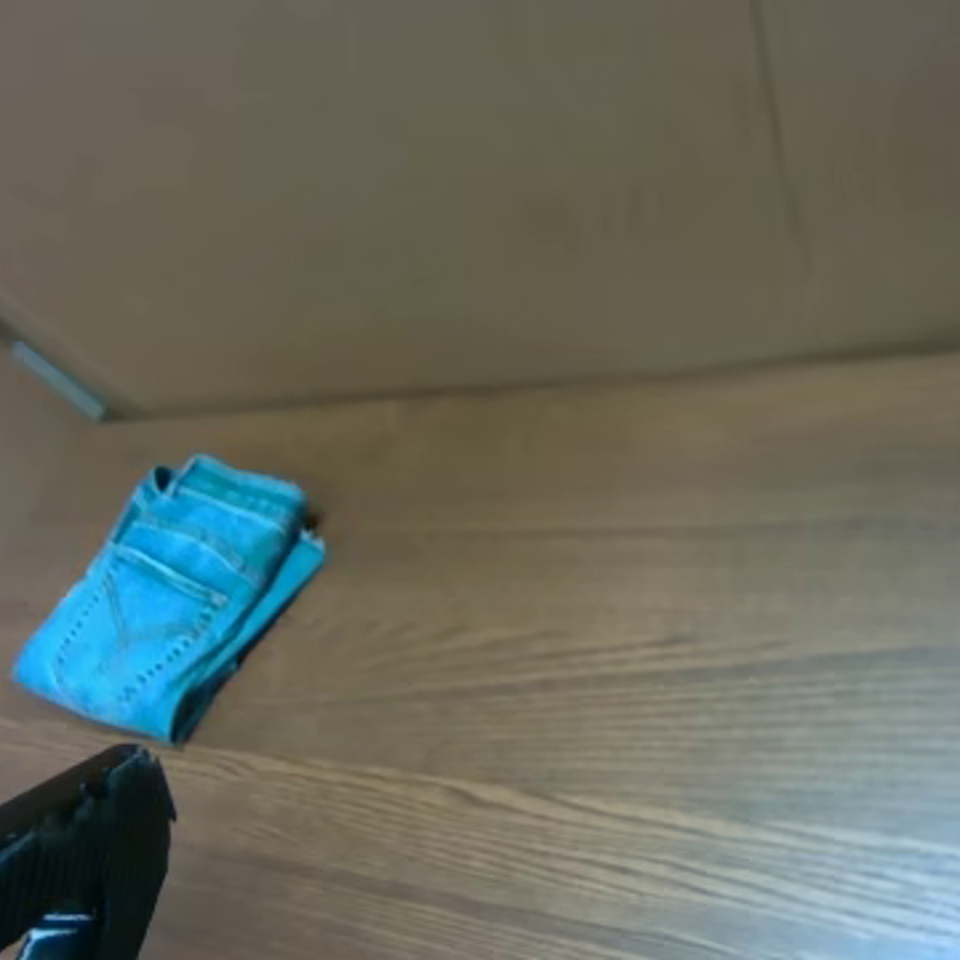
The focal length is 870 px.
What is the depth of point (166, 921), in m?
0.625
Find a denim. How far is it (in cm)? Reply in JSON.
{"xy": [209, 558], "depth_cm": 76.4}
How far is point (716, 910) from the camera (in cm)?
49.9
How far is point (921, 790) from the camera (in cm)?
49.7
